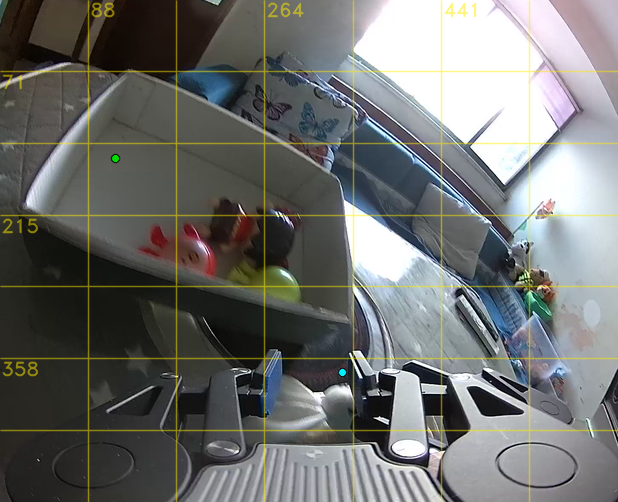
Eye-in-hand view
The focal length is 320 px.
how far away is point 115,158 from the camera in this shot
26.4 cm.

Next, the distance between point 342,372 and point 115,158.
32.5 cm.

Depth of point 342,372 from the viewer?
32.0 cm.

